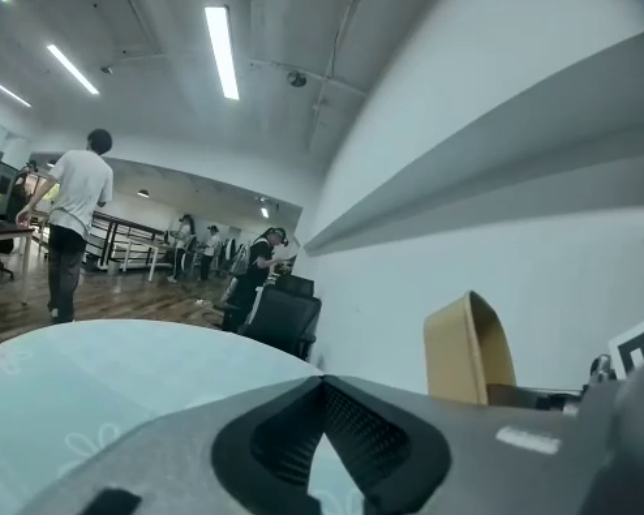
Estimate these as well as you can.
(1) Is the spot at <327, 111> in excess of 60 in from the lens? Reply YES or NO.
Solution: YES
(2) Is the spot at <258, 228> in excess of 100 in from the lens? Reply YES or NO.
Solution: YES
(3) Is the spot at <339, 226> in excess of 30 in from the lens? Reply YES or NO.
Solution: YES
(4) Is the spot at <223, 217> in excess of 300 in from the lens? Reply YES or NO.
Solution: NO
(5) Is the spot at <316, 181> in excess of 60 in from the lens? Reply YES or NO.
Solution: YES
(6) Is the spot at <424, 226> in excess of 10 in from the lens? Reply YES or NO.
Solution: YES
